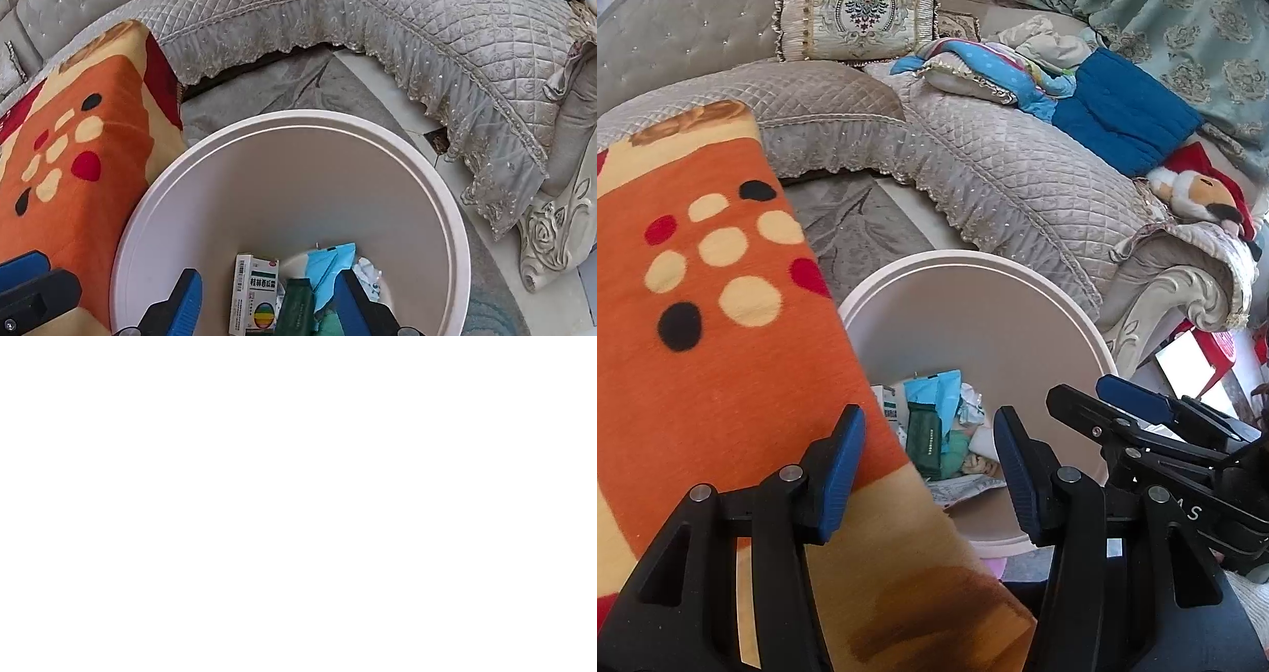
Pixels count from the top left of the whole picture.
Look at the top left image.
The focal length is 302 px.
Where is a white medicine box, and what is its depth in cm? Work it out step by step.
Location: (256, 296)
Opposite edges: (231, 295), (276, 299)
Span in the image = √((276 - 231)² + (299 - 295)²) = 45 px
True span ≈ 5.6 cm
Distance from the camera = focal length · true span / span in the image = 302 · 5.6 / 45 = 37.6 cm
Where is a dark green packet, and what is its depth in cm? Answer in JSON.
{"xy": [297, 313], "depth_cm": 34.8}
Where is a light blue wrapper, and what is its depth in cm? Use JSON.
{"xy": [329, 264], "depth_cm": 37.7}
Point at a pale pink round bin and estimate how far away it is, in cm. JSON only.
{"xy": [290, 120], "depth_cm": 24.8}
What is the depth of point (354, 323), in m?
0.09
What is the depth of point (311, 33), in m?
0.94
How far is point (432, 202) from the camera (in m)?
0.18
